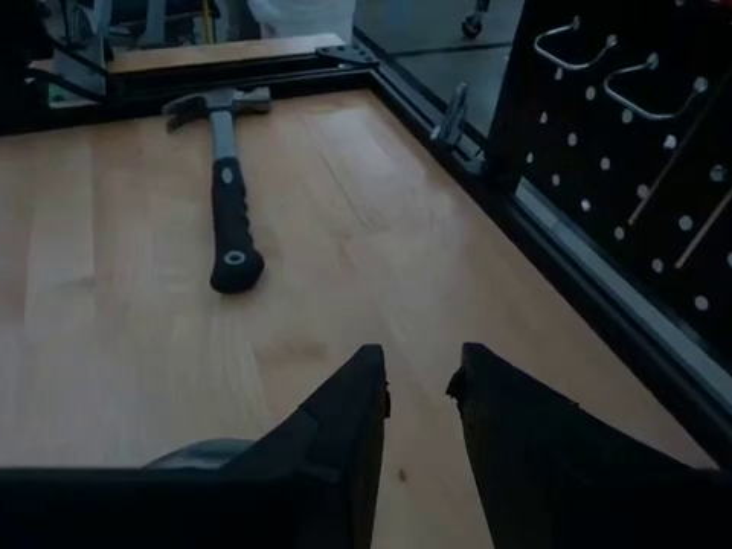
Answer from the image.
depth at point (124, 256) - 358 mm
point (597, 208) observed depth - 329 mm
measured depth of point (377, 388) - 84 mm
point (568, 241) behind point (613, 173) (depth) - 51 mm
depth at point (592, 139) - 318 mm
